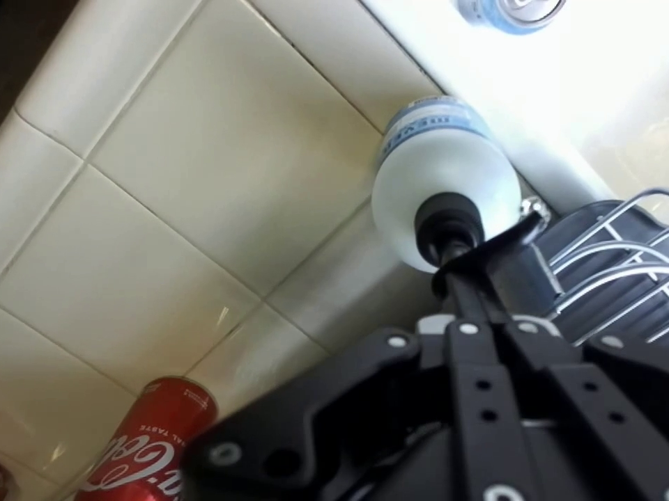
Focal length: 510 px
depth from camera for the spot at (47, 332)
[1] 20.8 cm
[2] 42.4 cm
2
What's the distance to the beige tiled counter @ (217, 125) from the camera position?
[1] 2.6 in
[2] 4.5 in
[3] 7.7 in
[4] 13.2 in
4
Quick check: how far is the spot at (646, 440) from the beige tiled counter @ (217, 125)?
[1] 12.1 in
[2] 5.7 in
1
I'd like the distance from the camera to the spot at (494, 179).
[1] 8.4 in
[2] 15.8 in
1
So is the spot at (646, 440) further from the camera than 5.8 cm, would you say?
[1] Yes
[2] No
1
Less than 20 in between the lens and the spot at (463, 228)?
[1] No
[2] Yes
2
